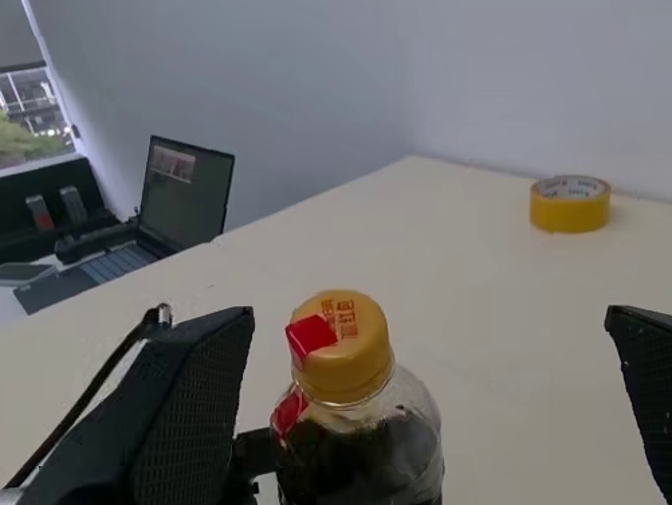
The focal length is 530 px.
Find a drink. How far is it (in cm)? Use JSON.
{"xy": [357, 466], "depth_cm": 17.5}
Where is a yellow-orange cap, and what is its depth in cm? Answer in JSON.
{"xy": [340, 340], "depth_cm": 15.4}
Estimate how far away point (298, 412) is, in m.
0.175
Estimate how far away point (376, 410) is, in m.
0.172
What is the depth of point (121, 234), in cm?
104.6
